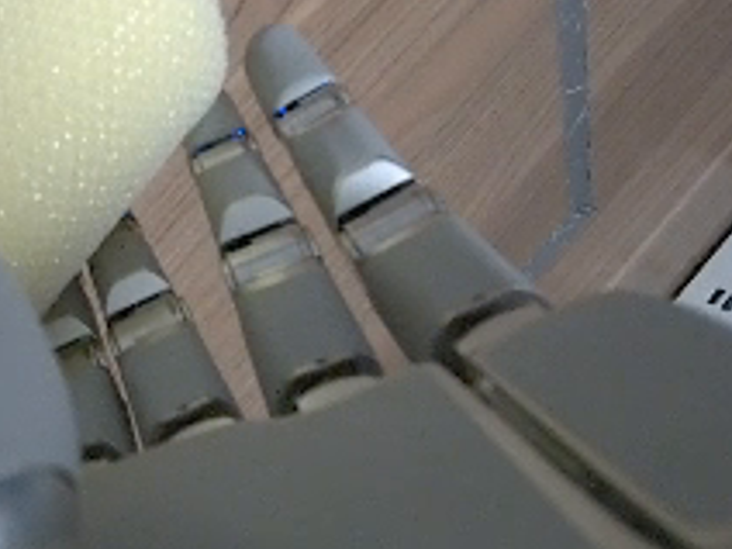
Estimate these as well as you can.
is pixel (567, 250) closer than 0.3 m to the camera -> no
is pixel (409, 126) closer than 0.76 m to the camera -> yes
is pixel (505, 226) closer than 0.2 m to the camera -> no
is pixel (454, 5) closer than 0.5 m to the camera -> yes
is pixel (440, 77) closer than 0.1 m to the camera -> no
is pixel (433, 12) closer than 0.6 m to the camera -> yes
